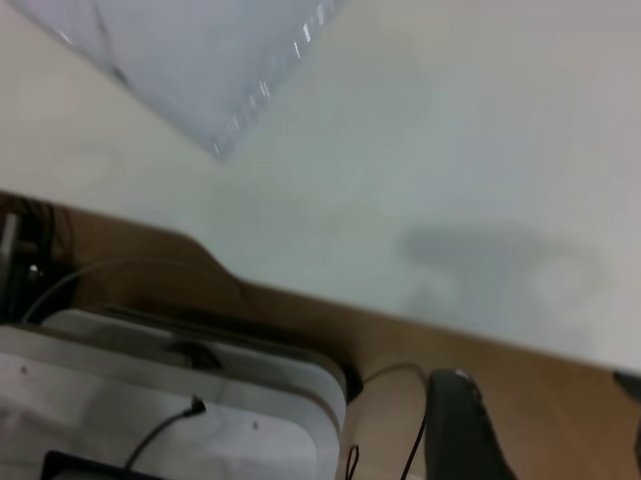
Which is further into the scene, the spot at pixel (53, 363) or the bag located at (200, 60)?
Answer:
spot at pixel (53, 363)
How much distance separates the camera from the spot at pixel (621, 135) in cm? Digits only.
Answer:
44.1
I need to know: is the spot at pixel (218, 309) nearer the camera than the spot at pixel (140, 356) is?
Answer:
no
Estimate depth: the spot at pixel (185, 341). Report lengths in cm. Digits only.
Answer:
101.3
